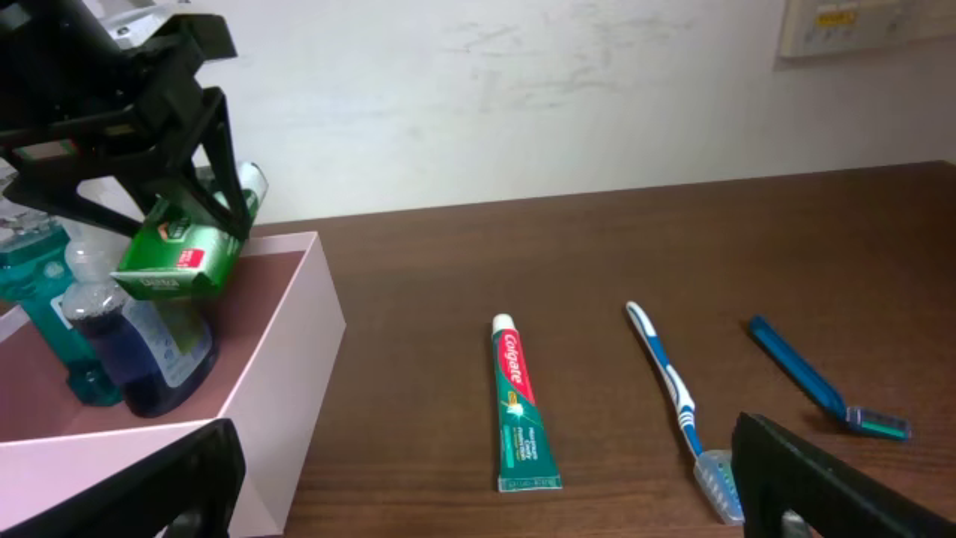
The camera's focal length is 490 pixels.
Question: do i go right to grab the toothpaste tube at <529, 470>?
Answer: Yep.

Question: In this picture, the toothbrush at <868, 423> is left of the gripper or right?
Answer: Right.

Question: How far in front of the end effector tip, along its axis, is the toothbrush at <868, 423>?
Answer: 14.2 cm.

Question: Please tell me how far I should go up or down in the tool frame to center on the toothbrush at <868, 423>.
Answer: Down: 12.3 cm.

